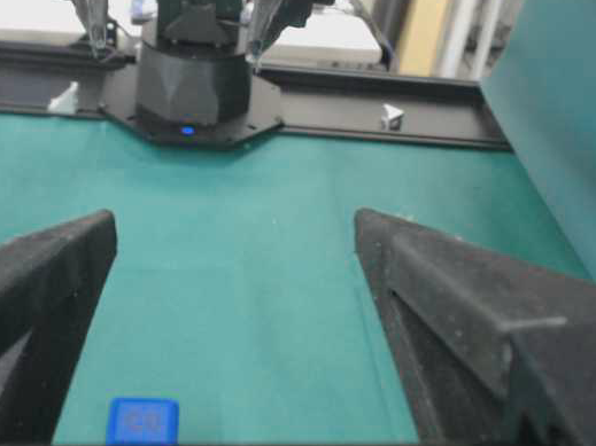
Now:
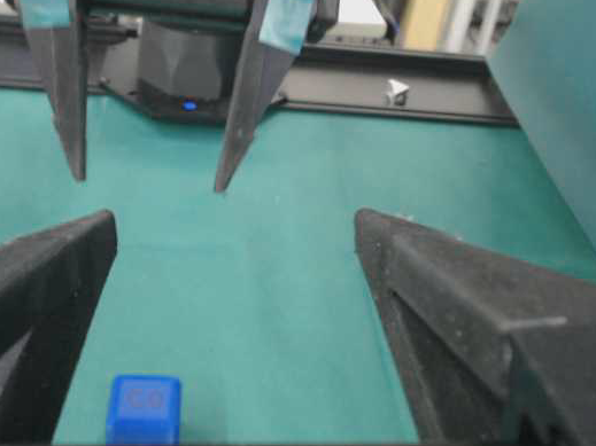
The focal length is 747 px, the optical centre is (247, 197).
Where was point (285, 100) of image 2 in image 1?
[282, 125]
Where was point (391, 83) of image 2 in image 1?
[386, 108]
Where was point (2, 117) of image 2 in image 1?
[2, 142]
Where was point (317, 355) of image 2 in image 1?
[314, 378]
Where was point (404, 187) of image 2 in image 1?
[400, 210]
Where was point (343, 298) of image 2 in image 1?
[340, 321]
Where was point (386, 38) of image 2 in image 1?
[381, 64]
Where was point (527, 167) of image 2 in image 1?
[521, 191]
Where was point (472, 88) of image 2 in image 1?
[466, 114]
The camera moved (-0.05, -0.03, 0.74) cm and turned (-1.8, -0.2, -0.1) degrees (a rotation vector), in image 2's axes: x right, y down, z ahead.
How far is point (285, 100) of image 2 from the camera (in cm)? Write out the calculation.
In image 1: (282, 125)
Lens distortion: small
Corrected for the turn = (282, 125) rotated by (1.8, 0.2, 0.1) degrees = (285, 101)
Disparity in y = 101 - 100 = 1 px, too small to triangulate
Depth by eye ~ 77.2 cm
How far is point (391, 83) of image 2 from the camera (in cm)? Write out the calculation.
In image 1: (386, 108)
Lens distortion: small
Corrected for the turn = (386, 108) rotated by (1.8, 0.2, 0.1) degrees = (389, 84)
Disparity in x = 389 - 391 = -2 px, too small to triangulate
Depth by eye ~ 83.1 cm
